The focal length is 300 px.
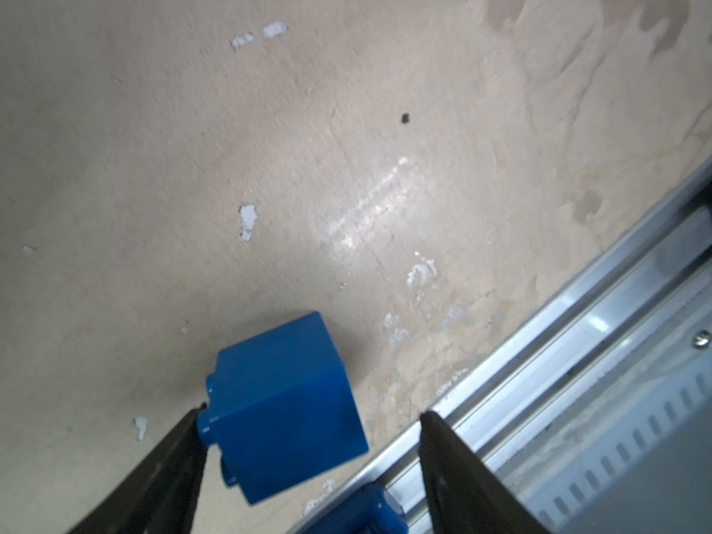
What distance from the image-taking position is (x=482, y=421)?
151 mm

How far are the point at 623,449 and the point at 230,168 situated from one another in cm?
24.2

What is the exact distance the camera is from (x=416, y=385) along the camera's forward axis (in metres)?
0.133

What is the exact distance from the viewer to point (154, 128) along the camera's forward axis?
78 mm

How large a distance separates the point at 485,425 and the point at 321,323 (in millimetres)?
102

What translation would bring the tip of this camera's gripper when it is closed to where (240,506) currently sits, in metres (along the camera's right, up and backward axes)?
(-0.034, -0.044, -0.026)

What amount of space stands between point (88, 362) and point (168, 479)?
2.00 inches

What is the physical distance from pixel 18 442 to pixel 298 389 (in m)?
0.100

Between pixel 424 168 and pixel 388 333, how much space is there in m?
0.059

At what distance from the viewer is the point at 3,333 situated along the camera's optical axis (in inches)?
3.07

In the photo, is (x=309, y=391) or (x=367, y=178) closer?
(x=309, y=391)

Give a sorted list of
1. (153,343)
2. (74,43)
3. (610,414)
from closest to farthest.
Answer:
(74,43) → (153,343) → (610,414)

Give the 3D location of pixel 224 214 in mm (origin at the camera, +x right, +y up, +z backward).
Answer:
(-42, 15, -90)

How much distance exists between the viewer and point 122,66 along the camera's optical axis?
72mm

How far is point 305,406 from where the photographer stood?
0.082 metres

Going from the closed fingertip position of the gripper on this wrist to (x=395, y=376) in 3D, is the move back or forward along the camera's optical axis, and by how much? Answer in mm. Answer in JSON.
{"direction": "forward", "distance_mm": 34}

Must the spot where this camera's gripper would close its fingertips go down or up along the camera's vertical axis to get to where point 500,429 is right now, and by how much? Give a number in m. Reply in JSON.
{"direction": "down", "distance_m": 0.024}

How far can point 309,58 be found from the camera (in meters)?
0.087

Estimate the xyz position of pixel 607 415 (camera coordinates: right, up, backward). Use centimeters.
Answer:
(12.8, -7.2, -17.6)

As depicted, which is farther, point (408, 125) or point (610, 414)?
point (610, 414)

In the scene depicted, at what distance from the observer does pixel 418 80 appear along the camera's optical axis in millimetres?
99

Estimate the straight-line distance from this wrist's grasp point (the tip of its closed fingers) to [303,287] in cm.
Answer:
4.3

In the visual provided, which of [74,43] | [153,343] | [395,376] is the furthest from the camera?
[395,376]

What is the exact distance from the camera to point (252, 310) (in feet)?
0.330

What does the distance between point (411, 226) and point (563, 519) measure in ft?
0.629

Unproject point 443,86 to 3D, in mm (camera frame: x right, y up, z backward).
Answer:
(28, 56, -102)

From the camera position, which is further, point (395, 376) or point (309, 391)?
point (395, 376)
